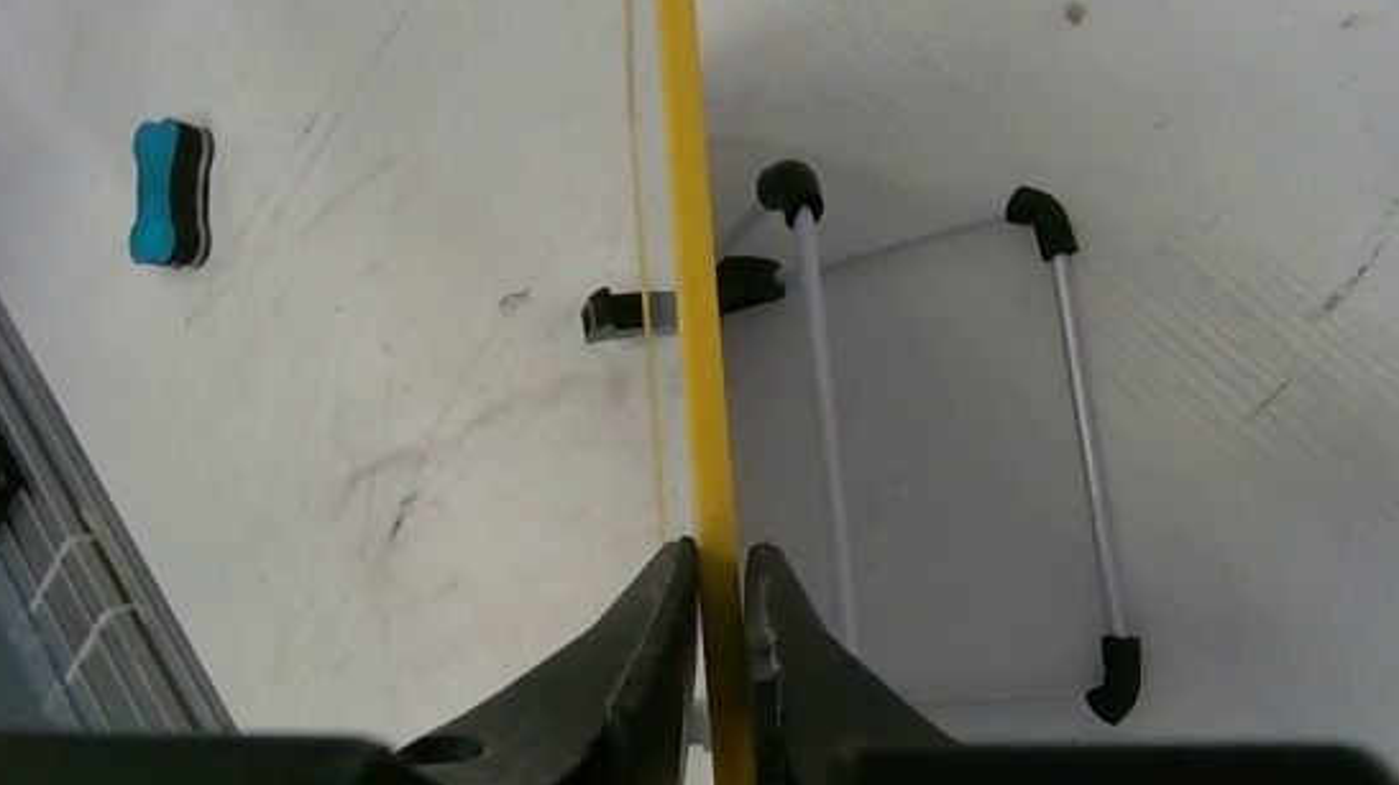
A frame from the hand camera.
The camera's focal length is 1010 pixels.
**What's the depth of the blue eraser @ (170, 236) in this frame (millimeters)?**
~490 mm

